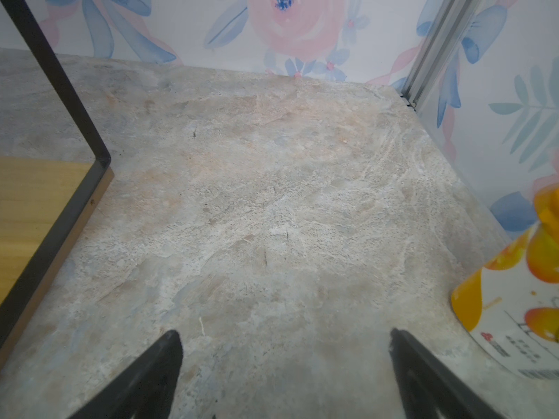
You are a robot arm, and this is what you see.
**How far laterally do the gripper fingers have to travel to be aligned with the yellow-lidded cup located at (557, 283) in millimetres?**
Should be 131mm to the right.

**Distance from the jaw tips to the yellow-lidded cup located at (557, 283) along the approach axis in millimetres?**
That'd be 22mm.

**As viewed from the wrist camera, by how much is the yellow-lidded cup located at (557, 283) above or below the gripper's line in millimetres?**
7mm up relative to the gripper axis.

